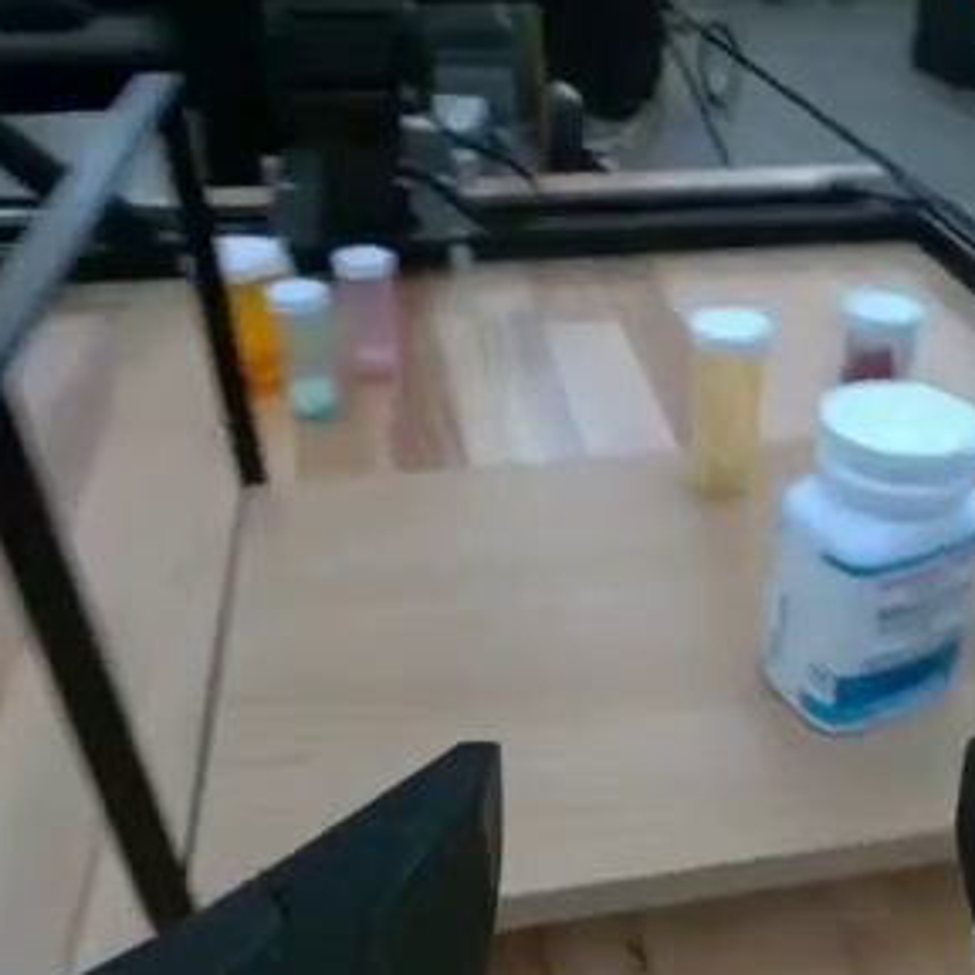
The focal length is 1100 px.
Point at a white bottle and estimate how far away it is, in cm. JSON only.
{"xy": [885, 516], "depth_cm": 26.1}
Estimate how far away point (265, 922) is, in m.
0.07
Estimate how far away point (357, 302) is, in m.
0.54
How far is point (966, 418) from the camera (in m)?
0.27
